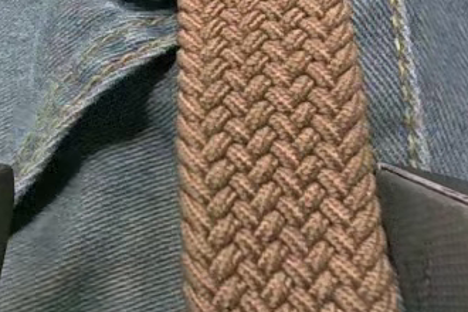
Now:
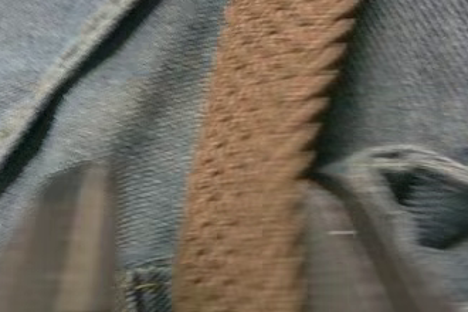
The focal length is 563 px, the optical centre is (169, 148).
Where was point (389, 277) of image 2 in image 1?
on the gripper
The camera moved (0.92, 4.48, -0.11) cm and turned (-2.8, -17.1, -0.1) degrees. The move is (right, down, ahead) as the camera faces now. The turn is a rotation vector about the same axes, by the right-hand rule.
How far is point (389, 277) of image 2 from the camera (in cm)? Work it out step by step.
Same point in image 1: it moves with the camera, so can't triangulate
Depth by eye ≈ 6.7 cm
